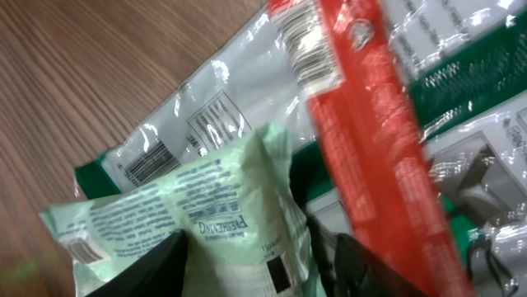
Report fingertip-to-orange pack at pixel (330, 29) range. Measure in centimetres.

Roughly 7.6 centimeters.

